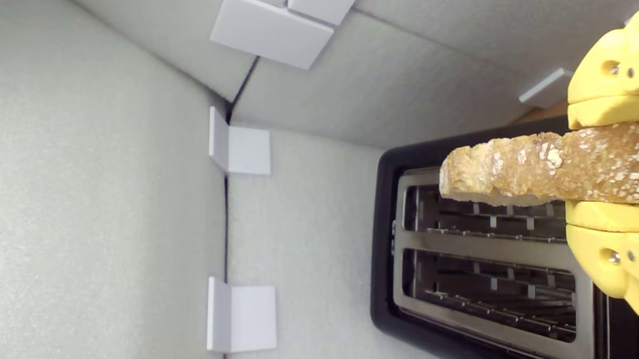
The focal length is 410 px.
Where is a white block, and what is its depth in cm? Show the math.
Pixel: (259, 29)
Edges: (218, 15), (322, 49)
Span in the image = sqrt((322 - 218)**2 + (49 - 15)**2) = 109 px
True span ~ 11.7 cm
Depth = focal length * true span / span in the image = 410 * 11.7 / 109 = 44.0 cm
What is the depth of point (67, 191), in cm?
33.6
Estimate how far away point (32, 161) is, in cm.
31.9
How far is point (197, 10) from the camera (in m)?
0.428
